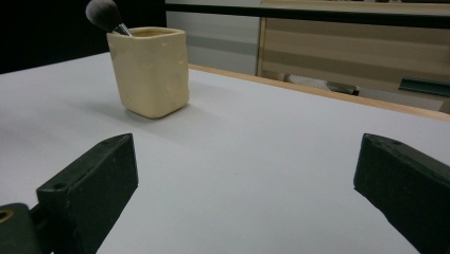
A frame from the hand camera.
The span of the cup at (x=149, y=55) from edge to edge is 4 inches.
